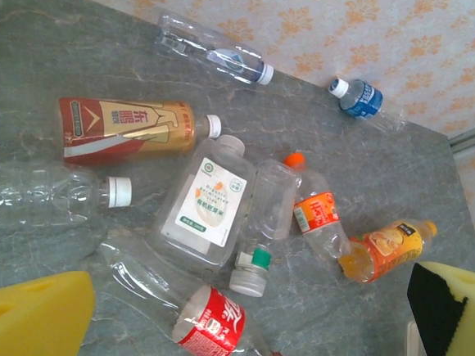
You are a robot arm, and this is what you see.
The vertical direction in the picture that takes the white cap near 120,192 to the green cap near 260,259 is down.
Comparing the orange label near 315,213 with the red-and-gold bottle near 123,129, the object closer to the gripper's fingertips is the red-and-gold bottle.
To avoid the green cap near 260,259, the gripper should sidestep left.
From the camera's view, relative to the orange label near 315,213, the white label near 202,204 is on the left.
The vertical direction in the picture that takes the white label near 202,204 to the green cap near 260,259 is down.
